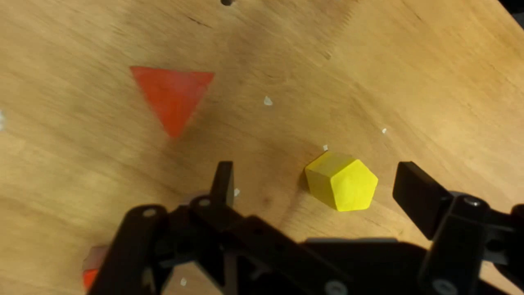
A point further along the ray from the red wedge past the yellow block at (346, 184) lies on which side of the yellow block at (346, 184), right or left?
Right
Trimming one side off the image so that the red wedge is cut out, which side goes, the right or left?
Left
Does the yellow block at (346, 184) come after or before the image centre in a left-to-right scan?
After
